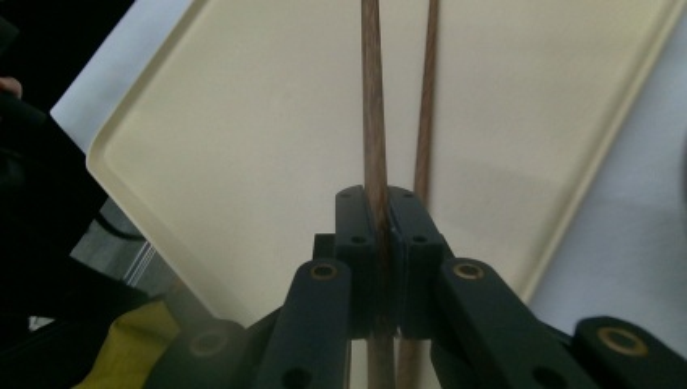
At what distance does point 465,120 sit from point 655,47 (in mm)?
75

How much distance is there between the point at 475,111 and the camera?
0.554 feet

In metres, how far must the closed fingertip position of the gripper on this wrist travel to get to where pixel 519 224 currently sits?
0.068

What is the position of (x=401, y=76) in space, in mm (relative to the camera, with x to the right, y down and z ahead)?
(33, -66, 199)

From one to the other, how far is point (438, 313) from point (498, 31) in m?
0.162

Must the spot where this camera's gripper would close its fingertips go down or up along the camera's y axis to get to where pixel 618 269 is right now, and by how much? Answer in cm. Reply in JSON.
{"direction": "down", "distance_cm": 2.0}

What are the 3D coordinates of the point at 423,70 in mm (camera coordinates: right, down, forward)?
(44, -68, 193)

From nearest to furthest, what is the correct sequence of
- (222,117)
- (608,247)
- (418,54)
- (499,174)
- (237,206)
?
(608,247) < (499,174) < (418,54) < (237,206) < (222,117)

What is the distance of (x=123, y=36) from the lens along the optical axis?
1.484ft

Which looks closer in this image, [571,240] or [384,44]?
[571,240]

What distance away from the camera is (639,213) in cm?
12.5

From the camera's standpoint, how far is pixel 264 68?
0.267 meters

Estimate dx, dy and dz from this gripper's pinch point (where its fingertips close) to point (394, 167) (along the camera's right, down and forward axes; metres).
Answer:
(0.017, -0.020, 0.067)

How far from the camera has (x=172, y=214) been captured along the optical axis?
25.2 cm

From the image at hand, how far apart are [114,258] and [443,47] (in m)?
1.833

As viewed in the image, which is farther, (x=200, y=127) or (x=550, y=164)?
(x=200, y=127)

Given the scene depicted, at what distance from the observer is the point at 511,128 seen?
6.19 inches

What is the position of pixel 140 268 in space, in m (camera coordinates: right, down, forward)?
(-0.855, 0.313, 1.477)

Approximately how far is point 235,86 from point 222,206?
0.342ft

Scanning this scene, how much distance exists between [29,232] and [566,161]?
1.547 ft

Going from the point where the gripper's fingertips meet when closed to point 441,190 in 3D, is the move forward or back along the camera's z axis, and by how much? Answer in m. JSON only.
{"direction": "forward", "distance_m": 0.050}

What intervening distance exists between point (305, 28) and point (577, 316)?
0.797ft

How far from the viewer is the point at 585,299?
12.4 centimetres

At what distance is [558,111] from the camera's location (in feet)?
0.491

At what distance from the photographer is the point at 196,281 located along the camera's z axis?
0.200 metres

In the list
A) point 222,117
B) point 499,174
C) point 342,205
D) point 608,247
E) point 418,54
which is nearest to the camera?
point 342,205

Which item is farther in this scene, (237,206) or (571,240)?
(237,206)
